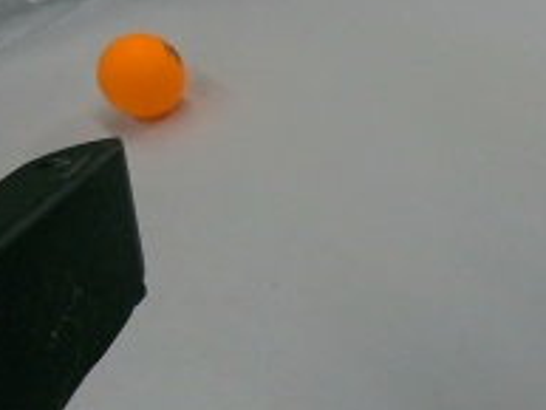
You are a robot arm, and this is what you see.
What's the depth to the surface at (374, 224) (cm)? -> 24.3
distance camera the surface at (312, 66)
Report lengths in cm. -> 33.6
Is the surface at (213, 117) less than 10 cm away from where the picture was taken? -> Nope.
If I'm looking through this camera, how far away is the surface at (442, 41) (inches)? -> 13.2
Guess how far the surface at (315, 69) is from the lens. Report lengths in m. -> 0.334
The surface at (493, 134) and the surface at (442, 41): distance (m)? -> 0.089
